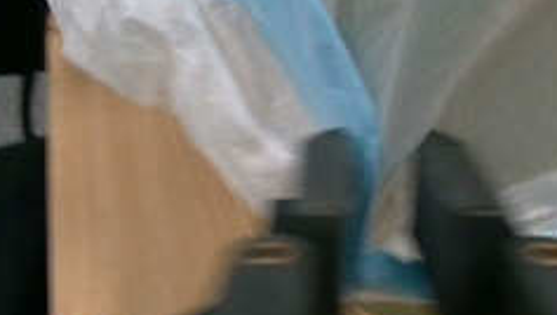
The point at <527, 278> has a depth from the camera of 2.4 inches.
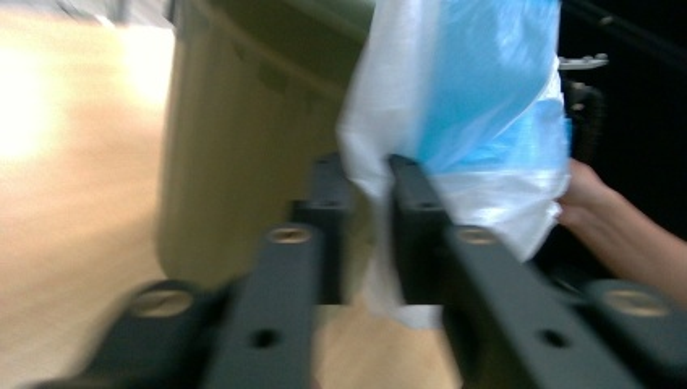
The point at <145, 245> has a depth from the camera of 9.4 inches.
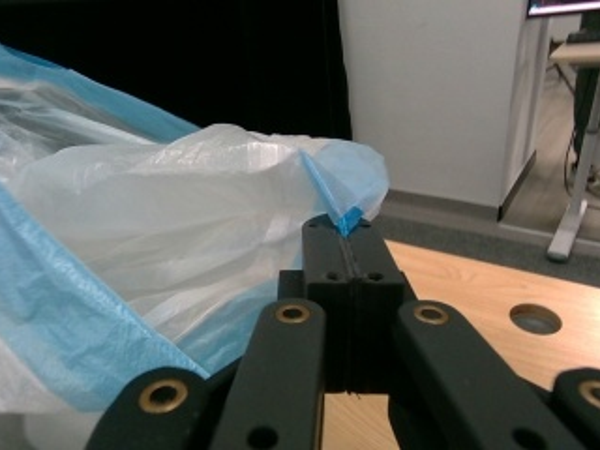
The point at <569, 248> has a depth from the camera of 58.7 inches.
